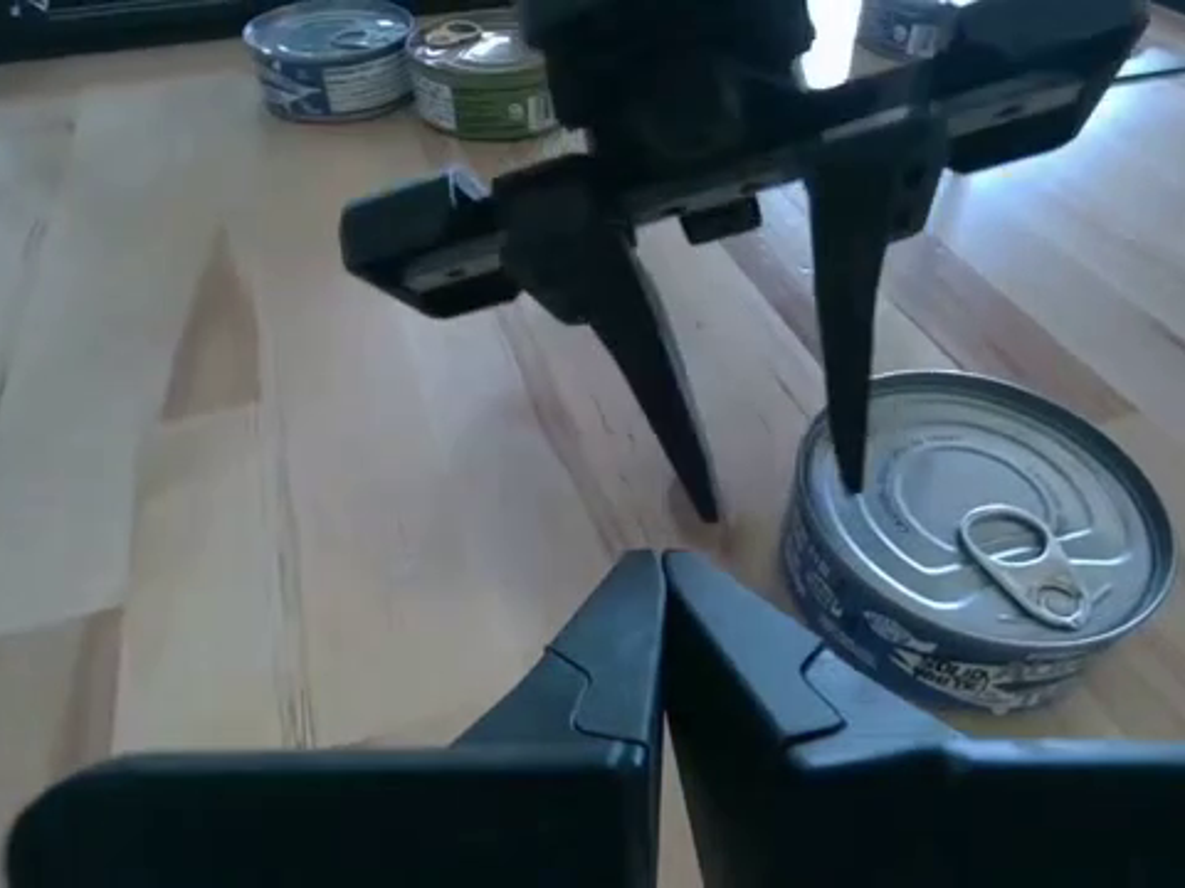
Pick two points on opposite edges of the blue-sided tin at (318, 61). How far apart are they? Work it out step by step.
Physical span: about 7.4 cm
Edge pixels: (254, 64), (404, 57)
Apparent span = sqrt((404 - 254)^2 + (64 - 57)^2) = 150 px
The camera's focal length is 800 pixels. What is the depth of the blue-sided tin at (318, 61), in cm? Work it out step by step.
Depth = focal length * physical span / apparent span = 800 * 7.4 / 150 = 39.5 cm
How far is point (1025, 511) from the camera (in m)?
0.186
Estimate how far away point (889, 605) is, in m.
0.173
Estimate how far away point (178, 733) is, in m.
0.181
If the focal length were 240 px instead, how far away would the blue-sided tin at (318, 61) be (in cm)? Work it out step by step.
Depth = focal length * physical span / apparent span = 240 * 7.4 / 150 = 11.8 cm
